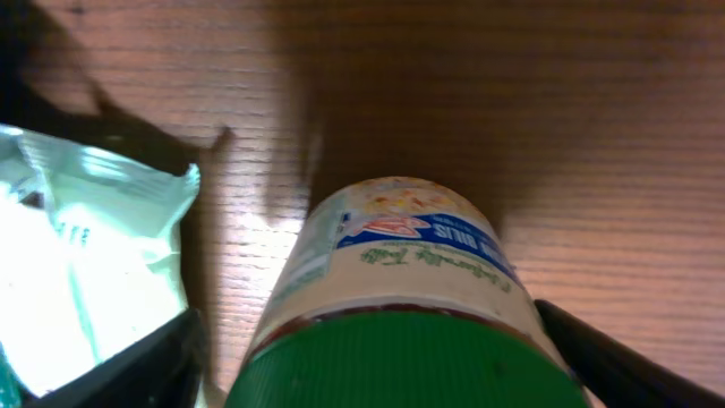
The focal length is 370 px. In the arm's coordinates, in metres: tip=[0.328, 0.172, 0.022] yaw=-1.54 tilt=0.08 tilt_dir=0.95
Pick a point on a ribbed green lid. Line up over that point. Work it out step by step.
Ribbed green lid: pixel (381, 358)
Where the gripper would land: (365, 269)
Error right in the picture ~ 0.006 m
Error up in the picture ~ 0.028 m (measured parallel to the ground, though from here the point appears below the landing spot)
Picture right, in the arm's axes = (cos(yaw), sin(yaw)) = (cos(-1.54), sin(-1.54)) = (0.031, -1.000)
Picture up, in the arm's axes = (-sin(yaw), cos(yaw)) = (1.000, 0.031)
Move = error right * picture right + error up * picture up = 0.006 * (0.031, -1.000) + 0.028 * (1.000, 0.031) = (0.028, -0.005) m
New position = tip + move = (0.328, 0.172) + (0.028, -0.005) = (0.356, 0.167) m
Length of the move = sqrt(0.028**2 + (-0.005)**2) = 0.028 m
Lined up to begin with (within 0.02 m)? 0.028 >= 0.02, so no
